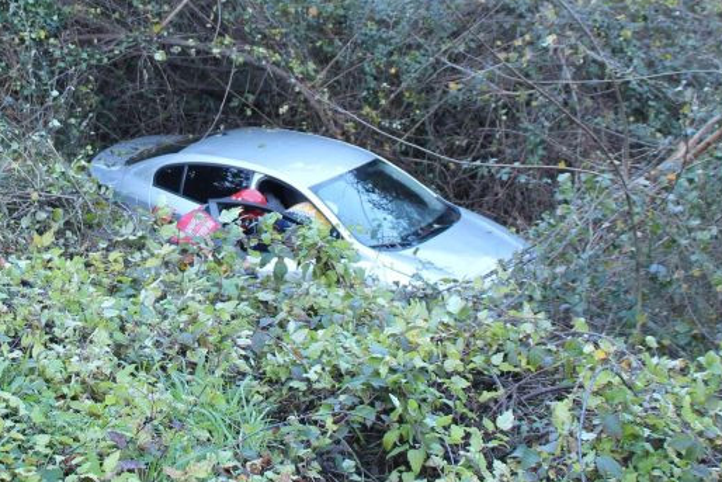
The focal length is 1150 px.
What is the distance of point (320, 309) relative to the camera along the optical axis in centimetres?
497

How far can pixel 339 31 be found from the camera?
1067 centimetres

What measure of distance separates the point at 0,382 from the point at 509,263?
11.5 ft

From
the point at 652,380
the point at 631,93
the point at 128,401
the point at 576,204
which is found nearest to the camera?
the point at 128,401

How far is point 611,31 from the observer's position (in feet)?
32.2

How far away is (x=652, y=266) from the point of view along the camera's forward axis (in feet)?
20.2

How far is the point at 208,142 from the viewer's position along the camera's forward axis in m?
8.59

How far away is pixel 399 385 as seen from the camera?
4316mm

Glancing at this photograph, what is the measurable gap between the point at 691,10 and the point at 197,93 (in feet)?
14.5

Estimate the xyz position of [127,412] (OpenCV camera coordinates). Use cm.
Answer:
(-76, 55, 369)

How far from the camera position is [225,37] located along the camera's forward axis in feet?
31.9

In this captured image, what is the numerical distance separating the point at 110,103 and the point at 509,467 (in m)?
7.42

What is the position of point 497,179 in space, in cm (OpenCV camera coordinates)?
(113, -53, 993)

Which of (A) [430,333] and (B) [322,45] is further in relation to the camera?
(B) [322,45]

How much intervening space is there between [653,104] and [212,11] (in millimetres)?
3798

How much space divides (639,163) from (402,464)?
160 inches

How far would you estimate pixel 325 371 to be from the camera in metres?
4.32

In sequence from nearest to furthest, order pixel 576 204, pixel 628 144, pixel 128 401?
pixel 128 401 < pixel 576 204 < pixel 628 144

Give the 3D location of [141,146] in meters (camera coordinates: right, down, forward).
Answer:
(-1.78, -0.76, 9.15)

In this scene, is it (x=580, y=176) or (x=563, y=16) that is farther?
(x=563, y=16)

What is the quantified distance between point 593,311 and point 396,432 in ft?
8.00

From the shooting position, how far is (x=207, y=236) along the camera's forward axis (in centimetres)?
573

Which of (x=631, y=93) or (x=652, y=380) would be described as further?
(x=631, y=93)
